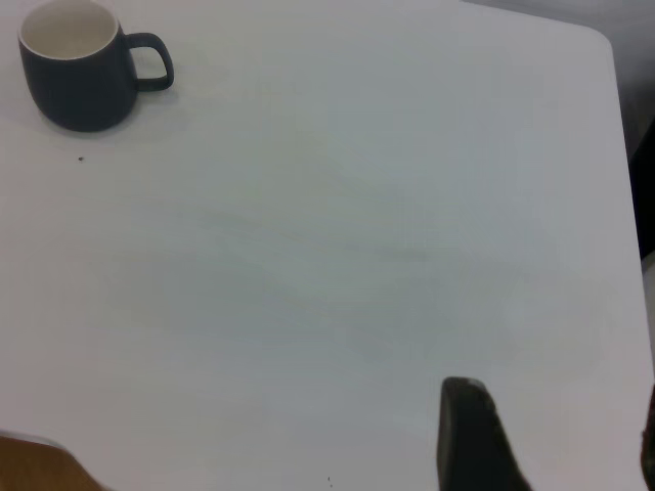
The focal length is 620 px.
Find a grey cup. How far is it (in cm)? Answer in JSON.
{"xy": [77, 67], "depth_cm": 49.9}
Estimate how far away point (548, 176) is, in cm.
59.1
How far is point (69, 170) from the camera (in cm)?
54.3
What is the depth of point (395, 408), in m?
0.47
